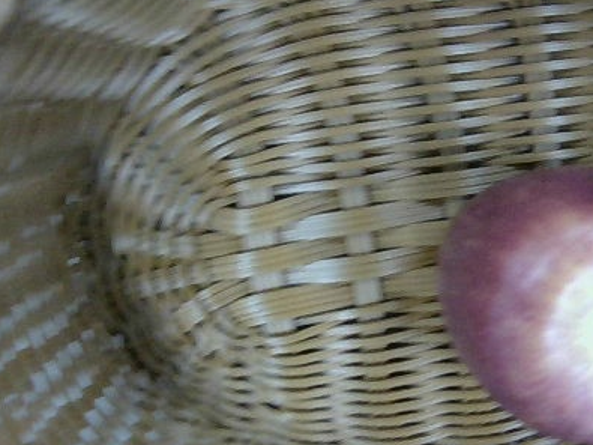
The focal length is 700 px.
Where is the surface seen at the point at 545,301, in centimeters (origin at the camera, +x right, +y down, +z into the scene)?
(5.9, 1.9, 16.2)

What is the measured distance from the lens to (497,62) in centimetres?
21.3

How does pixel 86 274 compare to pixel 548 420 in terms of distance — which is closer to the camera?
pixel 548 420

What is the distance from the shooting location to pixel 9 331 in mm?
204

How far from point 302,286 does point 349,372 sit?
0.035 meters

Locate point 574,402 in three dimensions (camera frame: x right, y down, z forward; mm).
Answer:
(67, 44, 164)

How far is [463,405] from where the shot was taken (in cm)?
24.2

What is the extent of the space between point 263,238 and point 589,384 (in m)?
0.109

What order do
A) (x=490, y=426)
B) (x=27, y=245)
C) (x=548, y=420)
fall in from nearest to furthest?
1. (x=548, y=420)
2. (x=27, y=245)
3. (x=490, y=426)

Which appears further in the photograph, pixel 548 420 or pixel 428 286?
pixel 428 286

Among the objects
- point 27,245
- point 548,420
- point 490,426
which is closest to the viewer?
point 548,420

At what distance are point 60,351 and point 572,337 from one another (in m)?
0.150

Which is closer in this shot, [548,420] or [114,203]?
[548,420]

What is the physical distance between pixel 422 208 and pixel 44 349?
124mm

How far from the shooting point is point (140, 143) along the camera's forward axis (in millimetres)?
221

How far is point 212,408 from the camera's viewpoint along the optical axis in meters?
0.245

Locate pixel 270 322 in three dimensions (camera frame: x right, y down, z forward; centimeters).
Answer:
(-0.9, 3.4, 23.5)

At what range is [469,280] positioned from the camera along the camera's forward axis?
0.179 meters

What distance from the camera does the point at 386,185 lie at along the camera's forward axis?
0.725 feet

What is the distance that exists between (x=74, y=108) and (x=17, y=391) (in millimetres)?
82

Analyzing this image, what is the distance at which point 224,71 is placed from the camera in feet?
0.703

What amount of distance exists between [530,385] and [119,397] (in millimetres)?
135

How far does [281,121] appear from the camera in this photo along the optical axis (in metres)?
0.217
